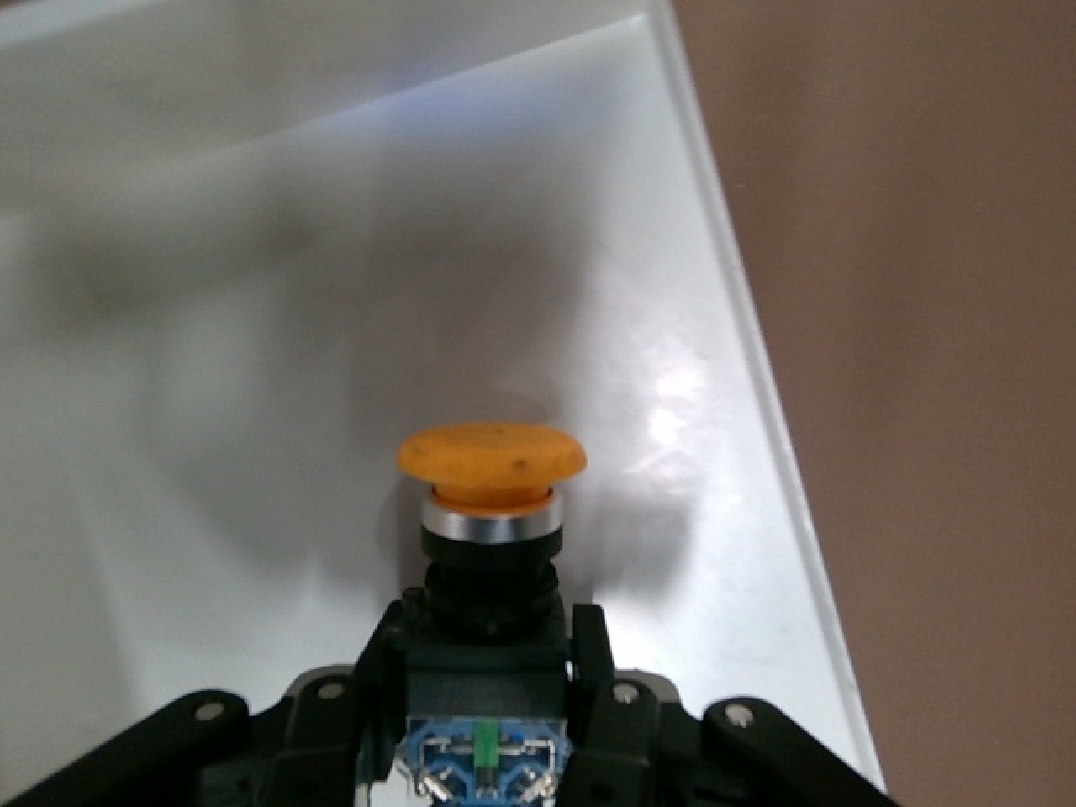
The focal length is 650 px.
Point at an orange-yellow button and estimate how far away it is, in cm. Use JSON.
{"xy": [488, 469], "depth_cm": 13.8}
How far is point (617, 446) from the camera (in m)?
0.175
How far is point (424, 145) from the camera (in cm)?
16.4
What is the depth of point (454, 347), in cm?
16.9
